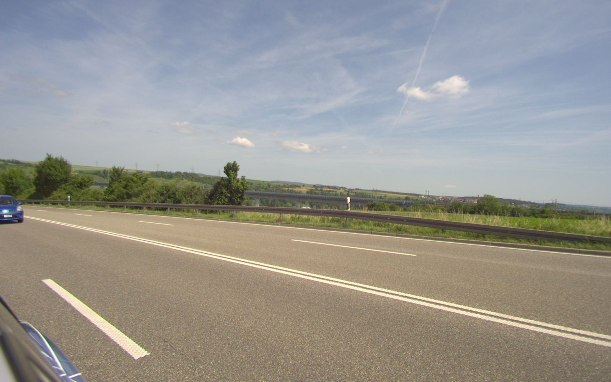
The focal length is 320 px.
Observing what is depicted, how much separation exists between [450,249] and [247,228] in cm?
912

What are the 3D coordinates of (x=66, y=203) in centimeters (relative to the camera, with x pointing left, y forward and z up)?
(2920, 3958, -165)

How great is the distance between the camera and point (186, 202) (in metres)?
26.7

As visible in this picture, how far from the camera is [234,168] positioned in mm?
23654

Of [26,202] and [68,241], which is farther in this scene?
[26,202]

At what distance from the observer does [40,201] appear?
54044mm

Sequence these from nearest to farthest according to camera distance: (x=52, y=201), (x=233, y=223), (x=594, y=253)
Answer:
1. (x=594, y=253)
2. (x=233, y=223)
3. (x=52, y=201)

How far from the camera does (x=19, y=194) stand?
6294 cm

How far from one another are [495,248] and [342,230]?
562cm

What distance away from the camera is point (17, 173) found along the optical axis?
66.2m

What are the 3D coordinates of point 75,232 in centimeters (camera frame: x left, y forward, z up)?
(934, 1319, -172)

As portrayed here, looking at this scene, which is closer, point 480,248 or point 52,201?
point 480,248

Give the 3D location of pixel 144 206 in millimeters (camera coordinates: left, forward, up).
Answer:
(13066, 26539, -1338)

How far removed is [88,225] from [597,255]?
801 inches

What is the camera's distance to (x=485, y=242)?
377 inches

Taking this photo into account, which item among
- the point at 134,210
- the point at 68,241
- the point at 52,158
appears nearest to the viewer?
the point at 68,241

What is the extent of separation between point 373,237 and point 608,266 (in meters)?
6.04

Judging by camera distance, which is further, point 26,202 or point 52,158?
point 52,158

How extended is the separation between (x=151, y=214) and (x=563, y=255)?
82.4ft

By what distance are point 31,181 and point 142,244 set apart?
7768cm

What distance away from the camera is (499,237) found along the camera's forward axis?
32.4 feet

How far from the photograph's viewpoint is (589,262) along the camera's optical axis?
22.5 feet

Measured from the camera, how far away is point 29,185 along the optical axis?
217ft
